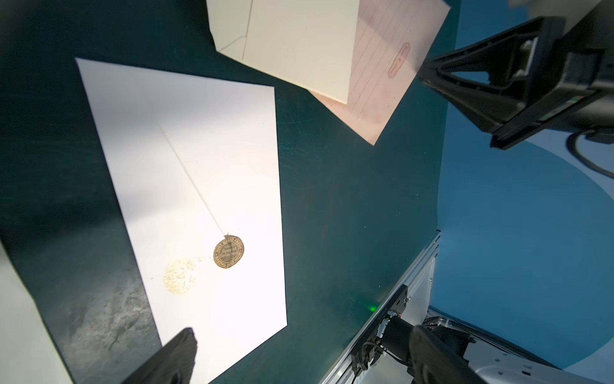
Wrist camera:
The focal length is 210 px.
Sweeping right in the camera image, does the gripper travel away from or toward the gold seal at (229, 248)?
A) away from
B) toward
Answer: A) away from
If someone wants to set a spoon beside the gold seal at (229, 248) on the same side as the gripper, which side, right or left, in the camera's view should they use?
A) right
B) left
Answer: A) right
